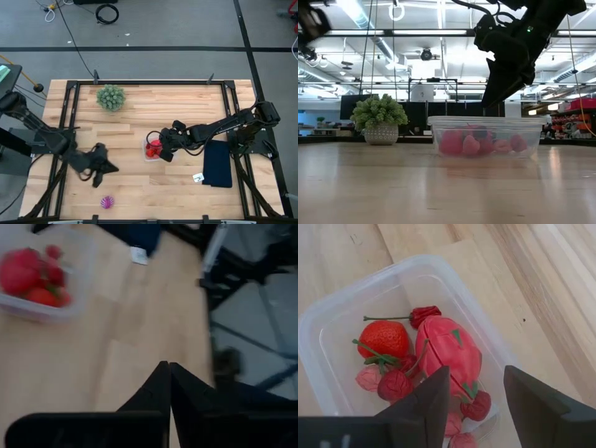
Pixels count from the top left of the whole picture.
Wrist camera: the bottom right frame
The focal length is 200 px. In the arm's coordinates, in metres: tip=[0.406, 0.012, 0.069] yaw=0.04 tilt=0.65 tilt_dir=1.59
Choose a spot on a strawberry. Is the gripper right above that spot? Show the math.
Strawberry: at (383, 338)
Going straight down, the gripper lands at: (475, 378)
Gap right in the picture: about -0.070 m
Gap up in the picture: about 0.032 m
Picture right, in the arm's axes = (cos(yaw), sin(yaw)) = (cos(0.04), sin(0.04)) = (0.999, 0.040)
Picture up, in the arm's axes = (-sin(yaw), cos(yaw)) = (-0.040, 0.999)
Move = gap right * picture right + gap up * picture up = -0.070 * (0.999, 0.040) + 0.032 * (-0.040, 0.999) = (-0.071, 0.029) m
New position = tip + move = (0.406, 0.012) + (-0.071, 0.029) = (0.335, 0.041) m
Length of the move = sqrt((-0.071)^2 + 0.029^2) = 0.077 m
Lined up (within 0.02 m)? 0.077 >= 0.02, so no
